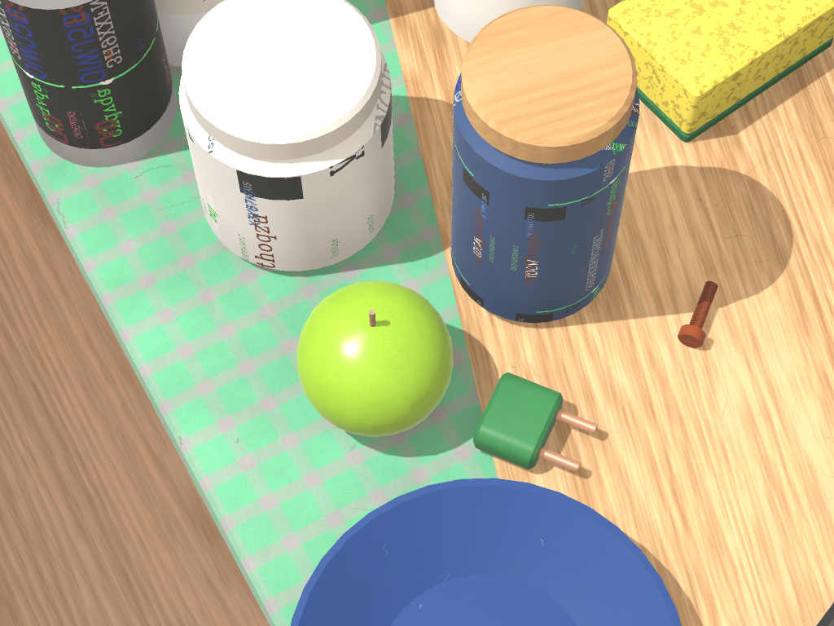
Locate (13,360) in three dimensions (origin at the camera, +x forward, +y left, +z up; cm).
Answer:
(140.5, 34.0, -4.0)

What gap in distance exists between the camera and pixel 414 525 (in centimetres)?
66.5

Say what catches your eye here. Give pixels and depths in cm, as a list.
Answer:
- plug (524, 423): 68.8 cm

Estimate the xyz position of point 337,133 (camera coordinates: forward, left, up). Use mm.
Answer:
(662, 32, 71)

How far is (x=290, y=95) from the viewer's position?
2.181 ft

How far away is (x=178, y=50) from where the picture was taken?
0.787m

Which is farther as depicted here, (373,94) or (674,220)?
(674,220)

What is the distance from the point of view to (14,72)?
797 mm

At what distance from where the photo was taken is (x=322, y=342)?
2.182 feet

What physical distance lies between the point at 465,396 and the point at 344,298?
7.6cm

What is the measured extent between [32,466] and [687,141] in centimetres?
76.0

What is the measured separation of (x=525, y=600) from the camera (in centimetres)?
66.4

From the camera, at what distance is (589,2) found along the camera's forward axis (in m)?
0.814

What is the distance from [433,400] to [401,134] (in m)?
0.158

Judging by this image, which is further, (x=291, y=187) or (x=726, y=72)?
(x=726, y=72)

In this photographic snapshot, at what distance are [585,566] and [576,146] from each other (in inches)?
6.65

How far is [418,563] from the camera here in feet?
2.187
